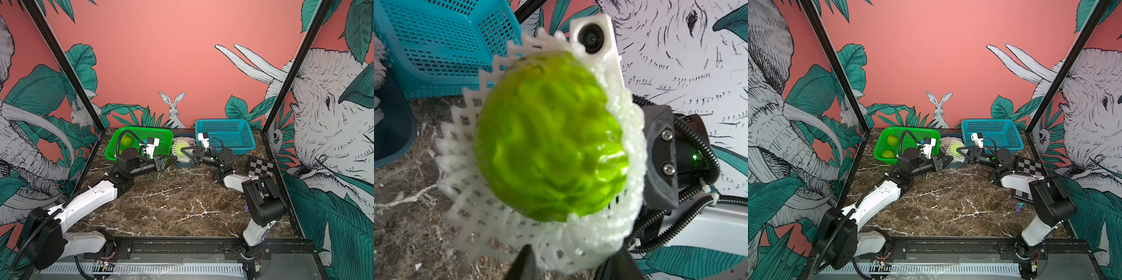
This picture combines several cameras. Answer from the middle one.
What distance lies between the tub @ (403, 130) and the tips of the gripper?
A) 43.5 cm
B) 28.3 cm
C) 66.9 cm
B) 28.3 cm
